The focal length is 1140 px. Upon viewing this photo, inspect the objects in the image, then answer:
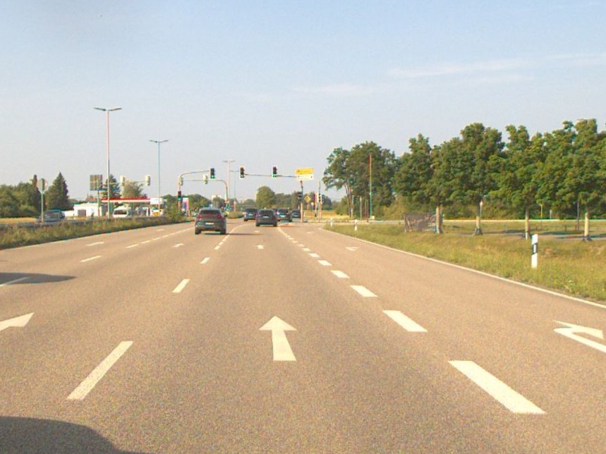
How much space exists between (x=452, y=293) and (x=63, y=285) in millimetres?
7460

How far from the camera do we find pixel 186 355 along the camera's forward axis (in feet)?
39.0

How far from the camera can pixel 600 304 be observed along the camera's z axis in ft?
63.5

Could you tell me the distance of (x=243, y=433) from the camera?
775 cm

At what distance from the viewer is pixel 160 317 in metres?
15.9

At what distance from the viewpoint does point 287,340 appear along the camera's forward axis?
522 inches

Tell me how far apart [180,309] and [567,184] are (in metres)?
58.7

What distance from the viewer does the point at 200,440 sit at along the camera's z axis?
755 centimetres

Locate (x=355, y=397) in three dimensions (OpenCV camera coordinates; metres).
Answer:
(0.42, 1.31, 9.21)

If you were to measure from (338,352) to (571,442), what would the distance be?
16.1 ft

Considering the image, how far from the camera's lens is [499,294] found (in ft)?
69.8

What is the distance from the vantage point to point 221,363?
11274 millimetres

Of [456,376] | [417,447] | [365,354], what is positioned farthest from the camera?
[365,354]

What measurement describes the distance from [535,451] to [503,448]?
1.01 ft

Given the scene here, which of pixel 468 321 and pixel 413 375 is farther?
pixel 468 321

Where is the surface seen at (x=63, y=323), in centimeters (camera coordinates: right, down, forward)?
(-315, 121, 1495)

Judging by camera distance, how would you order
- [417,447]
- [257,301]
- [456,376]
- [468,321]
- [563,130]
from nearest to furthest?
[417,447] < [456,376] < [468,321] < [257,301] < [563,130]

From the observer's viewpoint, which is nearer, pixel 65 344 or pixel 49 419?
pixel 49 419

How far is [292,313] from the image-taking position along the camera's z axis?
55.5 ft

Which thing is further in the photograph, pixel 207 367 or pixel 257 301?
pixel 257 301

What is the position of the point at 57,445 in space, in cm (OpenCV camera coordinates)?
(-157, 134, 728)

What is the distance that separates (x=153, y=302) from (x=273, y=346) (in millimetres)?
6292

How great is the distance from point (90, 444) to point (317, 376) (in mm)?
3433
